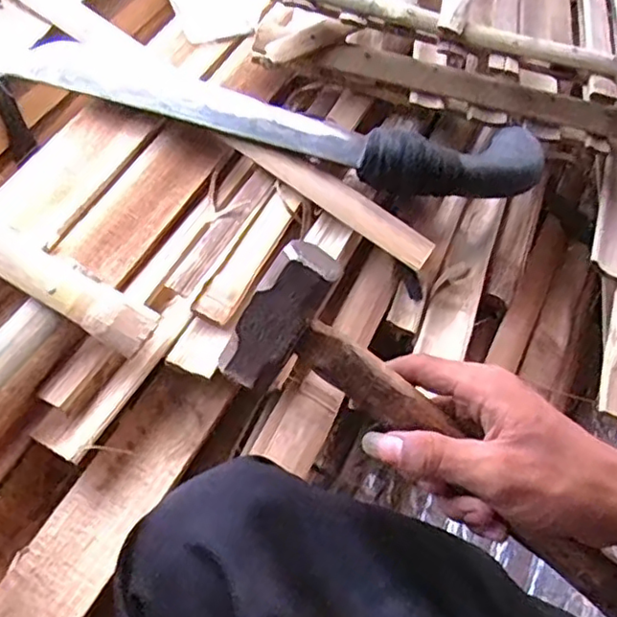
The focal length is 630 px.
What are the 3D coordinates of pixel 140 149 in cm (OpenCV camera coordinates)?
(-12.0, -11.4, 45.4)

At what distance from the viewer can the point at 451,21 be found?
44.9cm

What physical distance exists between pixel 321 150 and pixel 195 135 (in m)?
0.095

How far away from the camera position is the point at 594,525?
28.0 centimetres

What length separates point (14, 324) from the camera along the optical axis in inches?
14.77

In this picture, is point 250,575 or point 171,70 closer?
point 250,575

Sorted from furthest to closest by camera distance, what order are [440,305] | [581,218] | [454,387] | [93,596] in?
[581,218]
[440,305]
[93,596]
[454,387]

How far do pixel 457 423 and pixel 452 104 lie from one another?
271mm

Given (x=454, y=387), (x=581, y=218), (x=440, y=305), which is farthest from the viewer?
(x=581, y=218)

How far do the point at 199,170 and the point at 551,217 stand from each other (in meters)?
0.287

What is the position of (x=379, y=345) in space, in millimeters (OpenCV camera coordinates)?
(54, 27, 469)

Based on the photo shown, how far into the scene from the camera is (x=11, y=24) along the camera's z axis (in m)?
0.475

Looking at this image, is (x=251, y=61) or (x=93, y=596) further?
(x=251, y=61)

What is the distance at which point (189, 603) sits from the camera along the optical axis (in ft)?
1.020

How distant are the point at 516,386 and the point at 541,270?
0.219 m

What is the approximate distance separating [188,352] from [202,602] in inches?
5.91

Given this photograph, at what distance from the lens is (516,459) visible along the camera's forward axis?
281mm

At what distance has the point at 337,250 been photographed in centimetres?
44.1

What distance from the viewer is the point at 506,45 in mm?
460

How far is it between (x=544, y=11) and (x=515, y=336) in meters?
0.276

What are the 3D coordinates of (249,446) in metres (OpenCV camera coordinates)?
(-0.037, 0.087, 0.403)

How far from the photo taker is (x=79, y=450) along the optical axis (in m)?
0.377
